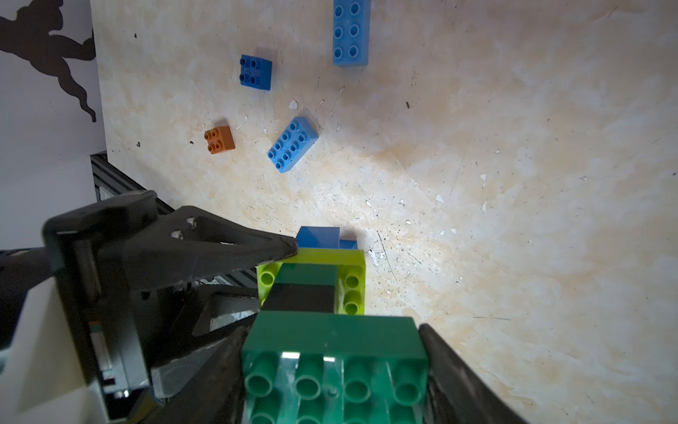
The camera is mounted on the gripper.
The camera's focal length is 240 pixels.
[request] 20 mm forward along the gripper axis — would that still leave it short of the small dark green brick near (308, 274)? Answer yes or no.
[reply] Yes
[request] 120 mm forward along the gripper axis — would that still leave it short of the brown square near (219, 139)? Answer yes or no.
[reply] Yes
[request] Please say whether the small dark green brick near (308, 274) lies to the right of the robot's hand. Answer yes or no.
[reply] No
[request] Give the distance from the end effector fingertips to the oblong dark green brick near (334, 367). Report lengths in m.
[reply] 0.014 m
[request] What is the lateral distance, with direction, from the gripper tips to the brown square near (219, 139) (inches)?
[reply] 6.4 in left
